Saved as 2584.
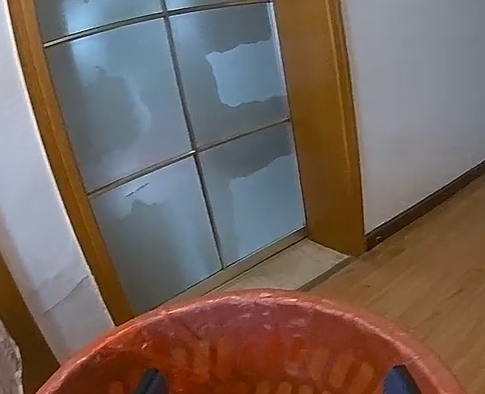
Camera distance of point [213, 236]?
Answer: 5.4 ft
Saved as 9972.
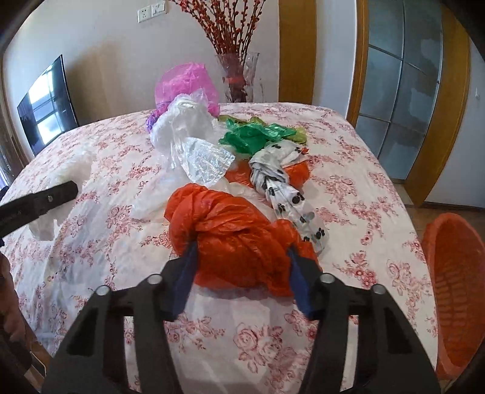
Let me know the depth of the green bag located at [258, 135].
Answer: 0.6 ft
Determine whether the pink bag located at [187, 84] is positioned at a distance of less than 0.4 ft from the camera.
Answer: nope
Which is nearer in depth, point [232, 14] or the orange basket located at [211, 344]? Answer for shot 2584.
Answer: the orange basket located at [211, 344]
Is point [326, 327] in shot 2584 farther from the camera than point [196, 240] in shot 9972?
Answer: yep
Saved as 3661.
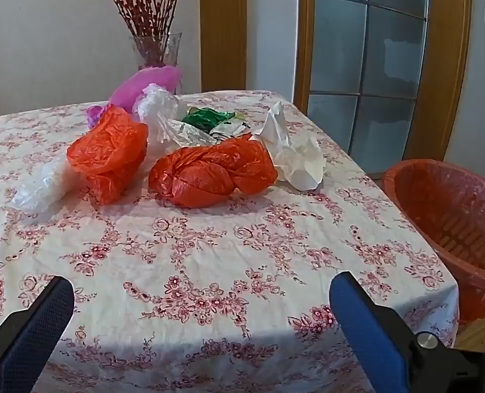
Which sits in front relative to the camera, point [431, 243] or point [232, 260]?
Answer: point [232, 260]
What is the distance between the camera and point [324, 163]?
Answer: 1.2 ft
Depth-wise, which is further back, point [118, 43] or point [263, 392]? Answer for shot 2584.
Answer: point [118, 43]
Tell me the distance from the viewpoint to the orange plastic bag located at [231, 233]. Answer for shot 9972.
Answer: 0.4 ft
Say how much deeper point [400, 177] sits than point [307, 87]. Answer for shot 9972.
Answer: 1.8 ft
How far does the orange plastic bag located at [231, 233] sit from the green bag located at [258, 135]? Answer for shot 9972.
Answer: 0.4 ft
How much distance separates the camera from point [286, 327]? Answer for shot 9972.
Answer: 0.3 ft
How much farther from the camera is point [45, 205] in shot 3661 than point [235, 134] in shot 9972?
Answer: 0.3 ft
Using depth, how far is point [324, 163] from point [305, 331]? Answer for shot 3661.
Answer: 0.7 ft
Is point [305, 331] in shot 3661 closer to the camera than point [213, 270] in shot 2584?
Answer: yep
